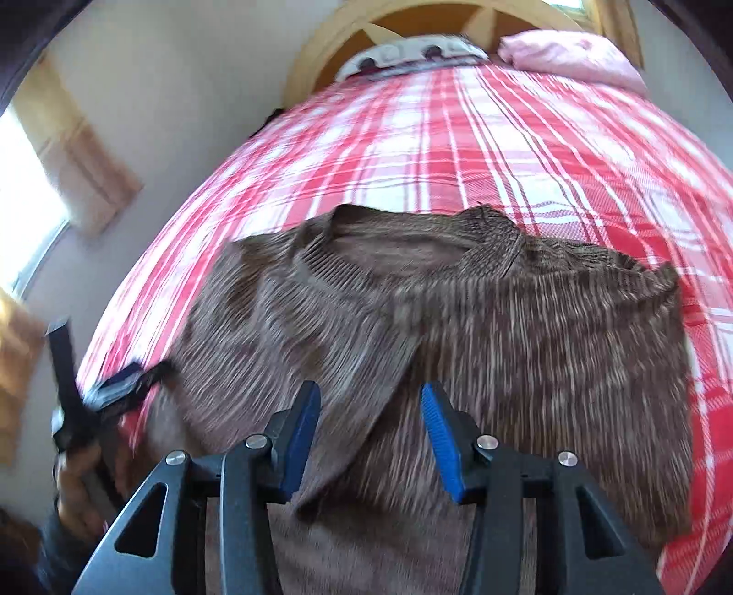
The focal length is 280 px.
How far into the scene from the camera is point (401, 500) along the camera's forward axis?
0.114 meters

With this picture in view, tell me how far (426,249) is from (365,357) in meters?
0.096

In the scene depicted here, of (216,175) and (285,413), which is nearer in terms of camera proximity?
(285,413)

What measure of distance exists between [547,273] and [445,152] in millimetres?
229

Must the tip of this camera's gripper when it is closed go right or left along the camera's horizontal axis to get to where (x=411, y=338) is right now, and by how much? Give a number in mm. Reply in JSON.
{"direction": "right", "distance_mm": 22}

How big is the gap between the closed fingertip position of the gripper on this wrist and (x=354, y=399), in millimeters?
27

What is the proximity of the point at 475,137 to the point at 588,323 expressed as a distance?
306 mm

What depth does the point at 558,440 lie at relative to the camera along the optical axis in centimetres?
10.1

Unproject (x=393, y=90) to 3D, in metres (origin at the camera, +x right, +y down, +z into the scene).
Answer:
(0.067, -0.648, 0.622)

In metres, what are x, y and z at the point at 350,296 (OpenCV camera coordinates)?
(-0.014, -0.013, 0.201)

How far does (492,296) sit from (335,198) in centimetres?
20.9

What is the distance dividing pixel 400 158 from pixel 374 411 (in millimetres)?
305

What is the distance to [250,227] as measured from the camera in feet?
1.069

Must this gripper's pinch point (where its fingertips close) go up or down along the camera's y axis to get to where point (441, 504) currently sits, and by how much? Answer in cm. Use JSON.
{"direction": "down", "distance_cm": 5.3}

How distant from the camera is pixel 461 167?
0.266 meters

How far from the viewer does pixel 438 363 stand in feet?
0.486

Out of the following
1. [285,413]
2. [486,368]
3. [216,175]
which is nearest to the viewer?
[285,413]

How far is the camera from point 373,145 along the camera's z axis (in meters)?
0.369

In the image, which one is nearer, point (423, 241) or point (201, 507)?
point (201, 507)

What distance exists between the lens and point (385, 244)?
0.723 feet

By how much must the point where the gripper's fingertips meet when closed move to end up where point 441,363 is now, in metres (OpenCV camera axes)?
(0.038, -0.010, 0.018)

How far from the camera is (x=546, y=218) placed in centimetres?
18.8

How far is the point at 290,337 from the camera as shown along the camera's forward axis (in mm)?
196

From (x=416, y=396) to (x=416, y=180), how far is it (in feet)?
0.744

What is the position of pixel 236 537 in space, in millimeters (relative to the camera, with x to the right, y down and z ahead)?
(-27, 45, 38)

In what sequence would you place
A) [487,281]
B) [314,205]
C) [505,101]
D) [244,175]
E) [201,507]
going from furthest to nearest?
[244,175] > [505,101] > [314,205] > [487,281] > [201,507]

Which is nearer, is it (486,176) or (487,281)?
(487,281)
